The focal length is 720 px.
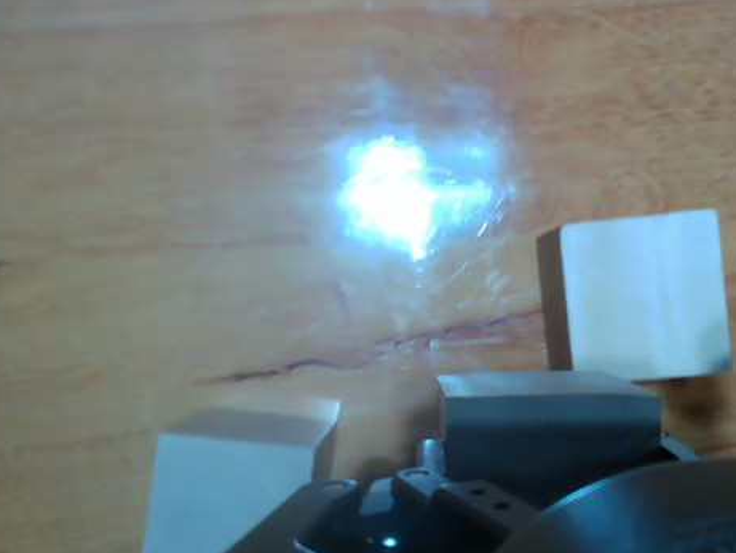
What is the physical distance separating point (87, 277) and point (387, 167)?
0.470 ft

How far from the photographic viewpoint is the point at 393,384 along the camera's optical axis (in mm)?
325

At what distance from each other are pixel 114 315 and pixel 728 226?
0.280m

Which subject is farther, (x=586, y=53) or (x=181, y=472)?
(x=586, y=53)

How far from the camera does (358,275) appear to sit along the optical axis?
327 mm

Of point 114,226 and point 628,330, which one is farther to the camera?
point 114,226

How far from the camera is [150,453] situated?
331mm

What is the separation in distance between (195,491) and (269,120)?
16.3 cm

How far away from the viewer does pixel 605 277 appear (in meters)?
0.263

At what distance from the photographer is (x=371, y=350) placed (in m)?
0.326

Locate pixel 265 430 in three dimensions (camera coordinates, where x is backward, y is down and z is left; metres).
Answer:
(-0.291, 0.061, 0.040)

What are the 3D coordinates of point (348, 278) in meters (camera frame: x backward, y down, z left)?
(-0.328, 0.001, 0.009)

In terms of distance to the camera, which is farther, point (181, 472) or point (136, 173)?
point (136, 173)

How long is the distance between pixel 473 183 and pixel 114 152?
162 millimetres

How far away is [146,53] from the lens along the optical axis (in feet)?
1.102

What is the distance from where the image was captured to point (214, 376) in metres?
0.330

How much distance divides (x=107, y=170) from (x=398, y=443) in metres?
0.179

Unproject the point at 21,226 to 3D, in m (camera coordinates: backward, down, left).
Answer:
(-0.338, -0.022, 0.154)

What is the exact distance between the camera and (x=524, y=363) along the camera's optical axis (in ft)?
1.055

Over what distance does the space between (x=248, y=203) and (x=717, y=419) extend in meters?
0.233

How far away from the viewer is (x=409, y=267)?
0.326 meters
